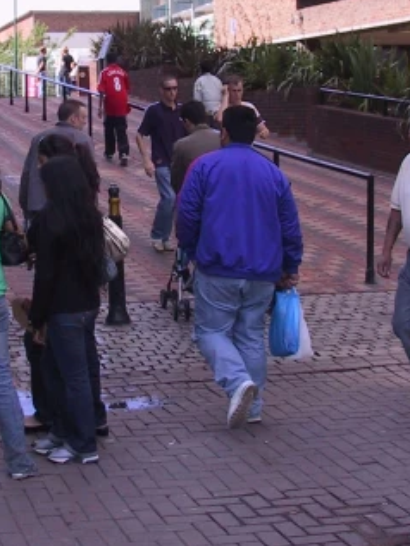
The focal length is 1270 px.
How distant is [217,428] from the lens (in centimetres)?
732

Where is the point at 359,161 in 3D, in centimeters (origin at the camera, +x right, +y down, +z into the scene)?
(247, -180, 2051)

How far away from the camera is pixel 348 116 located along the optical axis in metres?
20.8

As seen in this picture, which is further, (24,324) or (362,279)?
(362,279)

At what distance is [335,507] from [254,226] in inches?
68.5

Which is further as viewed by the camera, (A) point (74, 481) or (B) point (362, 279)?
(B) point (362, 279)

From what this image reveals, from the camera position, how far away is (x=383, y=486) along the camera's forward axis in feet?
20.5

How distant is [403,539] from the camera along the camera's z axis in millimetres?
5511

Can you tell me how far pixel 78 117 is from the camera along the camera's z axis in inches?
367

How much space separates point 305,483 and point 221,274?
1335 mm

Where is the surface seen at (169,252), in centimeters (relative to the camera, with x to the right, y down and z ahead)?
(-37, -22, 1320)

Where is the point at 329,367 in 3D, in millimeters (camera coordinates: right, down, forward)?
(845, 638, 8835)

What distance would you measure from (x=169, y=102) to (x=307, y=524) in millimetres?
7026

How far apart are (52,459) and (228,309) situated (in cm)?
129

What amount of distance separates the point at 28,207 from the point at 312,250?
196 inches

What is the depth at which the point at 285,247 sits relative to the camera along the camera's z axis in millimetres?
7188

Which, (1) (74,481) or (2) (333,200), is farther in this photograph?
(2) (333,200)

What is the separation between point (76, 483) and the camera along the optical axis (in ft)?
20.6

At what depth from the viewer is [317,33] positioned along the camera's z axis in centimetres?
2987

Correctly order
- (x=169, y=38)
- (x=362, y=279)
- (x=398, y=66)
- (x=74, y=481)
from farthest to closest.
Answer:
(x=169, y=38) → (x=398, y=66) → (x=362, y=279) → (x=74, y=481)

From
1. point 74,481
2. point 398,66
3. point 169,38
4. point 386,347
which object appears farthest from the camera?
point 169,38

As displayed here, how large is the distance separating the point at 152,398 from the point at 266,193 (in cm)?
167

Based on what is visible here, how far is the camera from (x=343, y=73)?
74.9 ft
